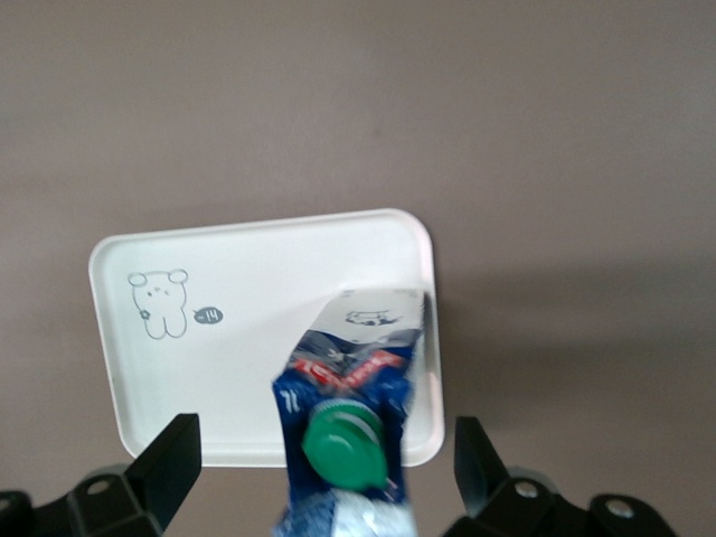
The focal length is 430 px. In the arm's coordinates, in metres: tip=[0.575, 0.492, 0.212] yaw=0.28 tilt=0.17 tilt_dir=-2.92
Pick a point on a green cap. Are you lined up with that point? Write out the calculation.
Green cap: pixel (345, 449)
Spot straight below the gripper: (332, 427)
Gap right in the image ≈ 0.005 m
Gap up in the image ≈ -0.007 m
Image right, in the arm's axes = (cos(yaw), sin(yaw)) = (cos(0.28), sin(0.28)) = (0.961, 0.276)
Image up, in the arm's axes = (-sin(yaw), cos(yaw)) = (-0.276, 0.961)
Move = gap right * image right + gap up * image up = 0.005 * (0.961, 0.276) + (-0.007) * (-0.276, 0.961) = (0.007, -0.005) m
New position = tip + move = (0.575, 0.492) + (0.007, -0.005) = (0.582, 0.487) m
Distance to move = sqrt(0.007^2 + (-0.005)^2) = 0.009 m
Lined up (within 0.02 m)? 0.009 < 0.02, so yes
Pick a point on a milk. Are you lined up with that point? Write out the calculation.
Milk: pixel (356, 375)
Spot straight below the gripper: (332, 427)
Gap right in the image ≈ 0.005 m
Gap up in the image ≈ 0.011 m
Image right, in the arm's axes = (cos(yaw), sin(yaw)) = (cos(0.28), sin(0.28)) = (0.961, 0.276)
Image up, in the arm's axes = (-sin(yaw), cos(yaw)) = (-0.276, 0.961)
Move = gap right * image right + gap up * image up = 0.005 * (0.961, 0.276) + 0.011 * (-0.276, 0.961) = (0.002, 0.012) m
New position = tip + move = (0.575, 0.492) + (0.002, 0.012) = (0.577, 0.504) m
Distance to move = sqrt(0.002^2 + 0.012^2) = 0.012 m
Lined up (within 0.02 m)? 0.012 < 0.02, so yes
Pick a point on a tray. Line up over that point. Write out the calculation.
Tray: pixel (224, 369)
Spot straight below the gripper: (332, 427)
Gap right in the image ≈ -0.146 m
Gap up in the image ≈ -0.053 m, after correcting for the viewing angle (in raw pixels, the point is above the landing spot)
Image right, in the arm's axes = (cos(yaw), sin(yaw)) = (cos(0.28), sin(0.28)) = (0.961, 0.276)
Image up, in the arm's axes = (-sin(yaw), cos(yaw)) = (-0.276, 0.961)
Move = gap right * image right + gap up * image up = -0.146 * (0.961, 0.276) + (-0.053) * (-0.276, 0.961) = (-0.126, -0.091) m
New position = tip + move = (0.575, 0.492) + (-0.126, -0.091) = (0.449, 0.401) m
Distance to move = sqrt((-0.126)^2 + (-0.091)^2) = 0.155 m
Lined up to begin with (within 0.02 m)? 0.155 >= 0.02, so no
